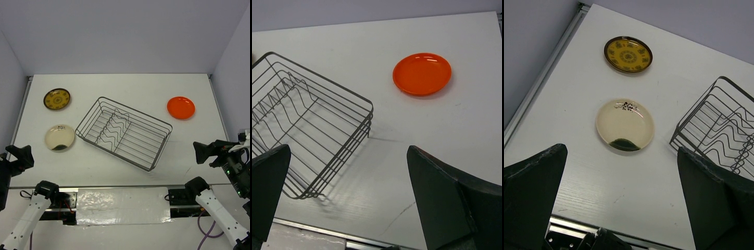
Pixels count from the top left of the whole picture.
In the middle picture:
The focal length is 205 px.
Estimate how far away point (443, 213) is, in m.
0.087
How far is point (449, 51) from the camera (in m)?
0.600
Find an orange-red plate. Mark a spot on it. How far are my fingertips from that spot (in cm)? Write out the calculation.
Where the fingertips would meet: pixel (347, 149), depth ≈ 14.9 cm
Orange-red plate: pixel (422, 73), depth ≈ 57.4 cm
Ahead = object depth - fingertip depth = 57.4 - 14.9 = 42.5 cm
Right of the fingertips ≈ 19.5 cm
Down from the fingertips ≈ -15.9 cm
Distance = √(ahead² + right² + down²) = √(42.5² + 19.5² + (-15.9)²) = 49.4 cm
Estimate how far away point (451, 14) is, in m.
0.677
